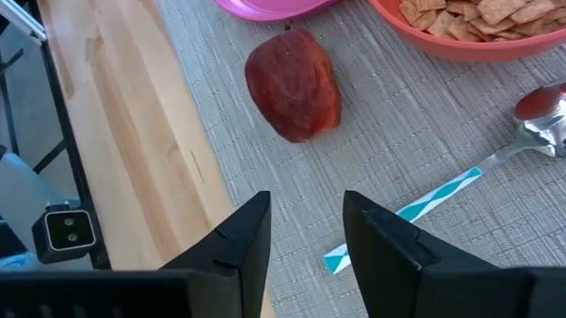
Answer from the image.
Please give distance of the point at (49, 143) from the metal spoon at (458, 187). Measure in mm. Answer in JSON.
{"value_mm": 2510}
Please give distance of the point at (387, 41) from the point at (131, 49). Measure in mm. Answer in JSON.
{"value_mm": 300}
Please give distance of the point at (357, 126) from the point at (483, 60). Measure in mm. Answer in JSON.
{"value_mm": 94}
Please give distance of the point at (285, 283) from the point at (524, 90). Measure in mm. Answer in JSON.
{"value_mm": 216}
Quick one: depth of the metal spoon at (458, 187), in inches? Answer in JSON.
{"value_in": 7.7}
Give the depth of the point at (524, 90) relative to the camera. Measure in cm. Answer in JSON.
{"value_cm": 19.2}
